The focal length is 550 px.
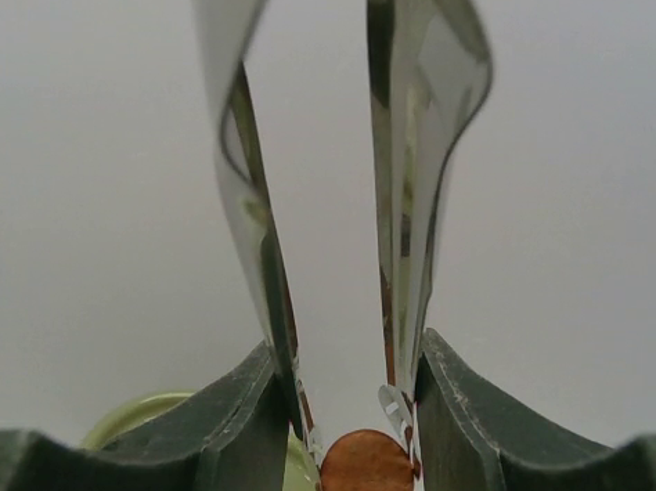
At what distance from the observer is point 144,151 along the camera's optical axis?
431 millimetres

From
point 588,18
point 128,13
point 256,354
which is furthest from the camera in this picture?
point 128,13

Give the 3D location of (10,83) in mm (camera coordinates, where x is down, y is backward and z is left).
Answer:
(-118, -413, 231)

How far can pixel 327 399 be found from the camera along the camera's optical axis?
1.811 ft

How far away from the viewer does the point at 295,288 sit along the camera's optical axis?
485 millimetres

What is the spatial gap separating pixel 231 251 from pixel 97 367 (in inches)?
8.18

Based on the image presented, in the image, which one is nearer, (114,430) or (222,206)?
(114,430)

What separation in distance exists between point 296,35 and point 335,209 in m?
0.134

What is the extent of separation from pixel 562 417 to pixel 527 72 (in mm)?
355

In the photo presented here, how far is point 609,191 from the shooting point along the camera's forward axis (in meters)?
0.413

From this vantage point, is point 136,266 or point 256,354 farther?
point 136,266

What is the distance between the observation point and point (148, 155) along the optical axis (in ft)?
1.418

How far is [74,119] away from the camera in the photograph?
423 mm

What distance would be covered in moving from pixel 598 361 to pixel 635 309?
0.066 meters

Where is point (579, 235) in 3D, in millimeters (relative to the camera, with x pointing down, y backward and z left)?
(-8, -434, -206)

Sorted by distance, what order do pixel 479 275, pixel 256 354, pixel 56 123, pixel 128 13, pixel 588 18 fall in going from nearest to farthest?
pixel 256 354 → pixel 588 18 → pixel 128 13 → pixel 56 123 → pixel 479 275

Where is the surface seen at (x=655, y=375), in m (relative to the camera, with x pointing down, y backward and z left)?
(0.126, -0.500, -0.317)

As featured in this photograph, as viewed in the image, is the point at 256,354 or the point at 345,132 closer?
the point at 256,354

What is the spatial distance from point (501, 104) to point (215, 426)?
365 mm

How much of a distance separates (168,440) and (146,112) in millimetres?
382

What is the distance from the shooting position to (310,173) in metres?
0.428

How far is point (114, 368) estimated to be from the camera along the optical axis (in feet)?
1.809

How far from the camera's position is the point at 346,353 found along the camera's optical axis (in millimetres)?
518
